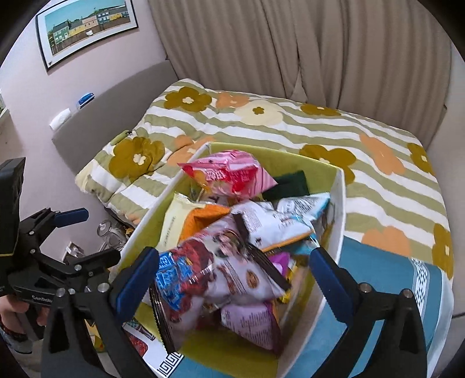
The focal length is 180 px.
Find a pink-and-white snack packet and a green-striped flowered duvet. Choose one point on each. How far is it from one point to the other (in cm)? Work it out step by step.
Pink-and-white snack packet: pixel (231, 172), depth ≈ 22.8 cm
Green-striped flowered duvet: pixel (126, 184), depth ≈ 72.9 cm
Difference across the image ≈ 49.1 cm
Depth difference = 72.9 - 22.8 = 50.1 cm
Straight-line distance = sqrt(difference across the image^2 + depth difference^2) = sqrt(49.1^2 + 50.1^2) = 70.1 cm
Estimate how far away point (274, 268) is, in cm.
17.0
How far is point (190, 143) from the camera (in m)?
0.84
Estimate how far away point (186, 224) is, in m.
0.22
